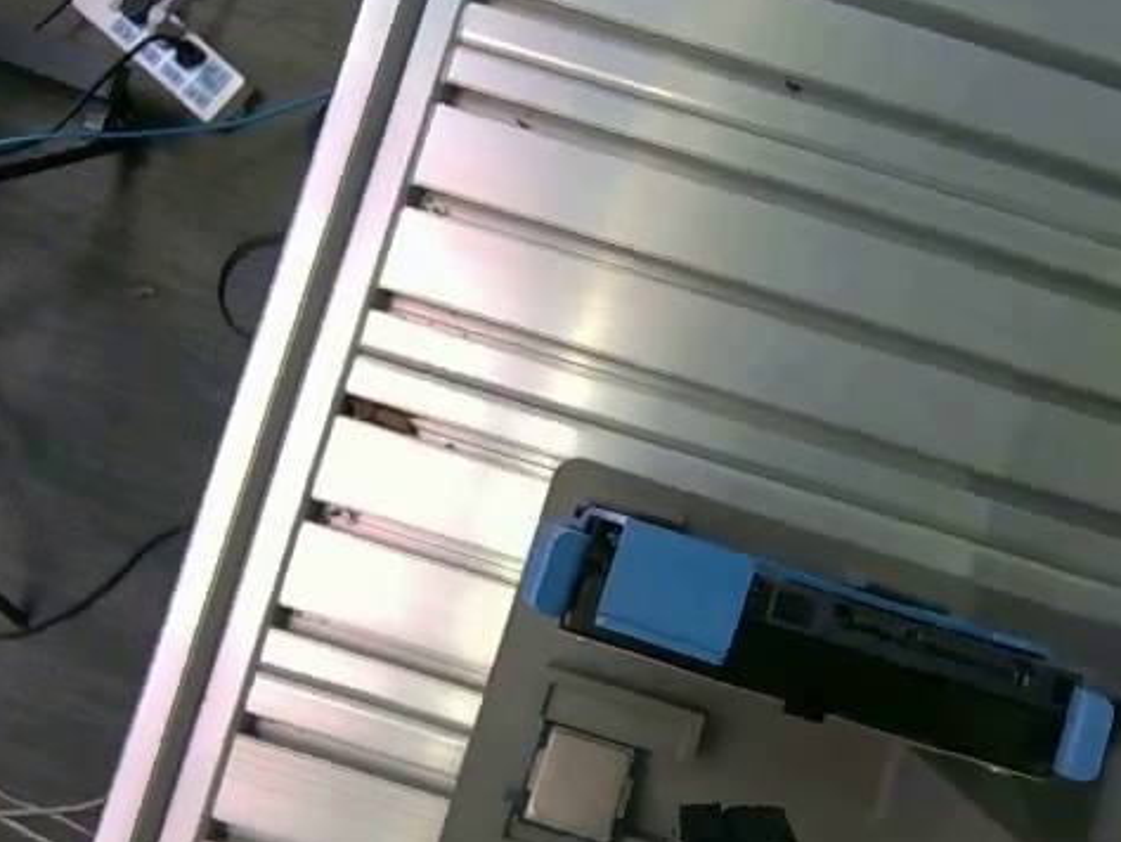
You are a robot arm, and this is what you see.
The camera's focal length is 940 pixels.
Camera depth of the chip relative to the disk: farther.
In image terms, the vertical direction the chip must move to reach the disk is up.
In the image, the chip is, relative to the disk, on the left.
